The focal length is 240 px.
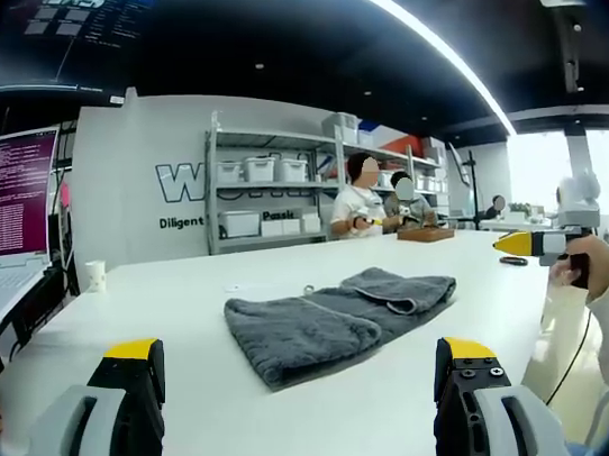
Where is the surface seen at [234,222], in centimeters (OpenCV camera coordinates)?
(-74.3, -5.7, 245.4)

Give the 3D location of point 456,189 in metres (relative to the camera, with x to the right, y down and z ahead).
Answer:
(3.802, -0.998, 5.027)

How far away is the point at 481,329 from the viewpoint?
0.877ft

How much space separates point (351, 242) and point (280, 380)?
123.3cm

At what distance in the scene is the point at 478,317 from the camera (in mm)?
307

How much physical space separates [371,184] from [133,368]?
1994mm

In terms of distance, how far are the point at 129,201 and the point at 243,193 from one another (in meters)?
1.417

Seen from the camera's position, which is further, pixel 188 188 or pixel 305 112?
pixel 305 112

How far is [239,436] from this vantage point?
5.43 inches

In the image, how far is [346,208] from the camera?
1749mm

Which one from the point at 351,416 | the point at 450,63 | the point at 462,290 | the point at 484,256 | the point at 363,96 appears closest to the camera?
the point at 351,416

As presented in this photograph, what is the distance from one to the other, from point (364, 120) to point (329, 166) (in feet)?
4.513

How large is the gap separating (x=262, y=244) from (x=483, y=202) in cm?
554.6

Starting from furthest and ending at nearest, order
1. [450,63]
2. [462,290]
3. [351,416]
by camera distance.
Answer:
1. [450,63]
2. [462,290]
3. [351,416]

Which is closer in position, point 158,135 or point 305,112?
point 158,135

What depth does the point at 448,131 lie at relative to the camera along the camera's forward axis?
438.2 cm

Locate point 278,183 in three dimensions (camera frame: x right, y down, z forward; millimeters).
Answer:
(-270, -459, 2424)

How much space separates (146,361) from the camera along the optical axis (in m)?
0.074

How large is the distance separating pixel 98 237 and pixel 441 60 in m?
4.708

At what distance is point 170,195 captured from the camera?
243.5 cm

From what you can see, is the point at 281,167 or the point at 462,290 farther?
the point at 281,167

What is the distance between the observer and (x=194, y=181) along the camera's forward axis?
2.584 meters

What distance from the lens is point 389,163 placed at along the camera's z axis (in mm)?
4120
